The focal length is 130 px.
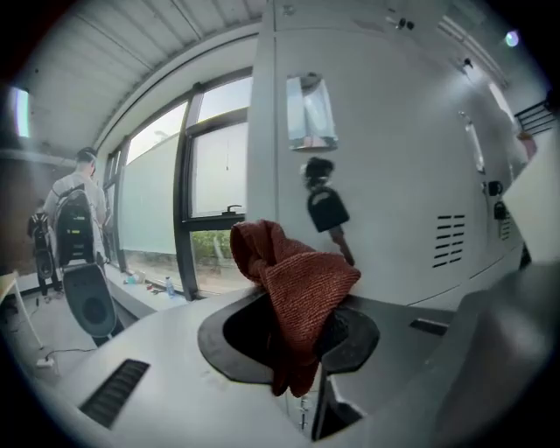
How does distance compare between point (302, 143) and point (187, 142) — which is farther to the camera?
point (187, 142)

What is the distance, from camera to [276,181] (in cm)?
11.3

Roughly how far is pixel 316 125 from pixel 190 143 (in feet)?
4.186

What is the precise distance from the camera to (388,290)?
0.102 m

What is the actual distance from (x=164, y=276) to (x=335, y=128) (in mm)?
1666

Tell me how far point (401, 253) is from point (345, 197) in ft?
0.258

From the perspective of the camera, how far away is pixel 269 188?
0.114 meters

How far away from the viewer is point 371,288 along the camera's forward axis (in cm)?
10.5

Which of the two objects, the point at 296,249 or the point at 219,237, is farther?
the point at 219,237

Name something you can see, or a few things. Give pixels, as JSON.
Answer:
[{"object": "handle", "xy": [328, 210]}]

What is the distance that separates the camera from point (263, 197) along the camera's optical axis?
0.115 metres

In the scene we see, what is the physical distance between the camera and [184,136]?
2.822 ft

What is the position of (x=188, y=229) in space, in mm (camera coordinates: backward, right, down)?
(-914, -731, 54)

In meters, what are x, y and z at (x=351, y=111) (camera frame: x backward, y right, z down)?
(-0.099, 0.069, -0.111)

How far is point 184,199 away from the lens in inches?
35.33

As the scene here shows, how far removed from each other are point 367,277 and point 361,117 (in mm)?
155

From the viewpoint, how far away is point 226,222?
0.856 m
